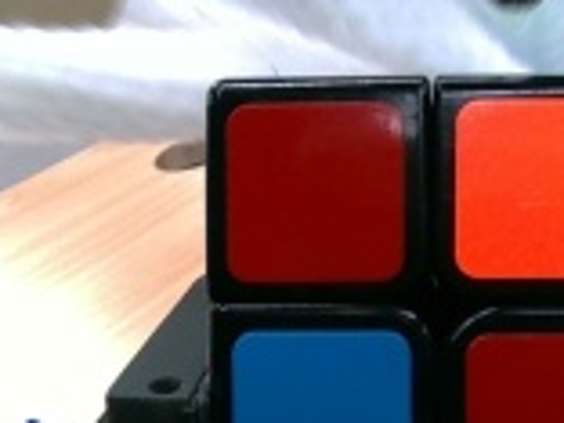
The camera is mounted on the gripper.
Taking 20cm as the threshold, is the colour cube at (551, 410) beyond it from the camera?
no
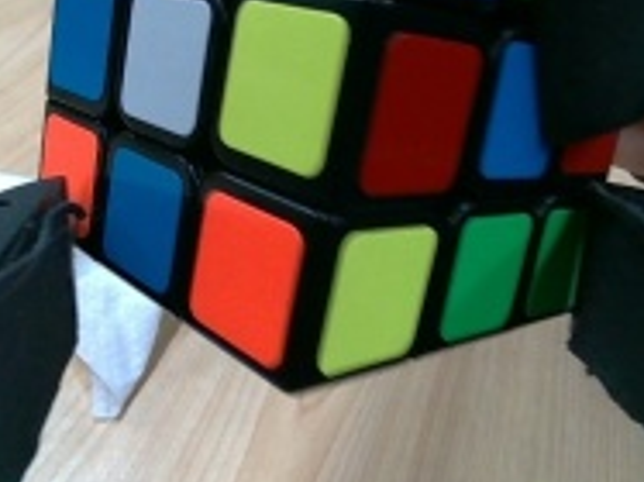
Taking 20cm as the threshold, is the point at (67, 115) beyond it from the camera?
no
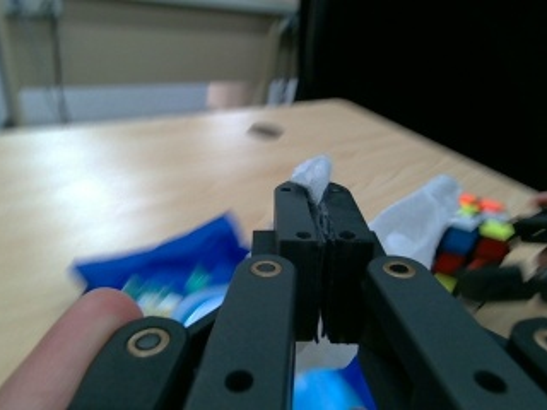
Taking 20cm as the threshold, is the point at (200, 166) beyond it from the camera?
yes
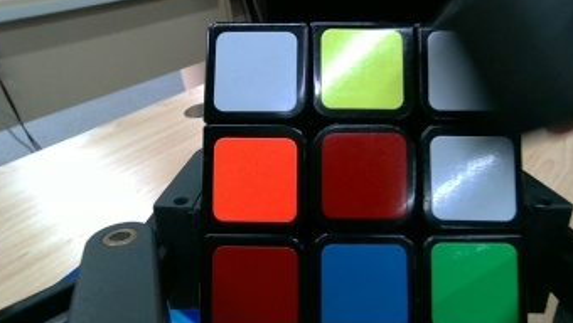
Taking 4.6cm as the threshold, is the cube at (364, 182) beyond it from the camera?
yes
